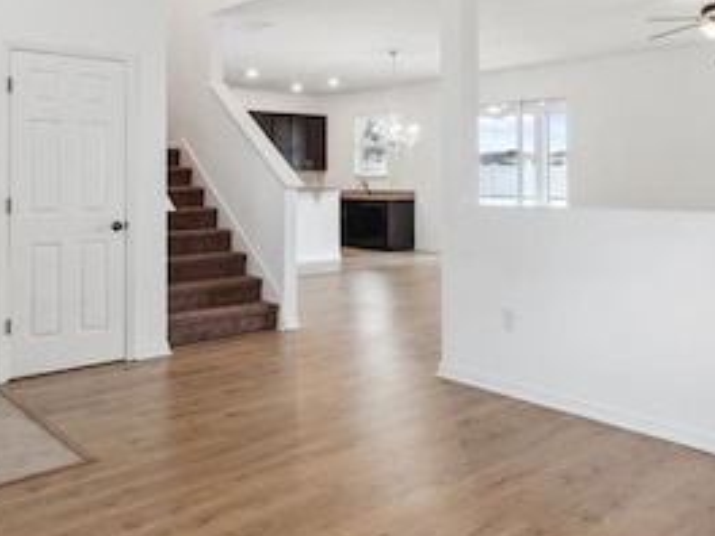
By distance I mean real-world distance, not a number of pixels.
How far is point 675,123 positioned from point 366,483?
6.95 m

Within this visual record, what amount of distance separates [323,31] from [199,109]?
62.6 inches

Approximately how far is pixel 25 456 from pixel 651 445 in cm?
289

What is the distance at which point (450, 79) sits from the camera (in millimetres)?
4433

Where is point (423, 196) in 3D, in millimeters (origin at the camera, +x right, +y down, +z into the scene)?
(1094, -1197, 11707)

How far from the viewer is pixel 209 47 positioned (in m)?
6.75

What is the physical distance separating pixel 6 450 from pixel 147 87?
101 inches

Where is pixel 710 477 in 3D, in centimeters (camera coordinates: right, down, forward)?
(151, 87, 318)

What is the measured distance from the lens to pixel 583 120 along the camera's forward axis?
9.43 metres

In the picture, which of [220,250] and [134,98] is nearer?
[134,98]

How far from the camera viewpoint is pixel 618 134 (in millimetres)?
9036

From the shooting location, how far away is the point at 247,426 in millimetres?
3923

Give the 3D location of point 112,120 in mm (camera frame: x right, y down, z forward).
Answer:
(-1639, -1028, 5071)

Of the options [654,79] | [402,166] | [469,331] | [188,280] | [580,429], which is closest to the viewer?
[580,429]

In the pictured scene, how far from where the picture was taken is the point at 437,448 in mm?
3583

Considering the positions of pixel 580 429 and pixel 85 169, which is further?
pixel 85 169

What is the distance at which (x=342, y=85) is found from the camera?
1184cm

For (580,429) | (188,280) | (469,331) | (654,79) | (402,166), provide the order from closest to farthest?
(580,429) < (469,331) < (188,280) < (654,79) < (402,166)

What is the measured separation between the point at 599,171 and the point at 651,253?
6.07 metres

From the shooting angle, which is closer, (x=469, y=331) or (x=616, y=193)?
(x=469, y=331)

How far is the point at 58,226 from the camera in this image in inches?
194

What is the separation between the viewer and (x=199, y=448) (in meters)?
3.66

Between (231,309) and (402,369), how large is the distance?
5.61 feet
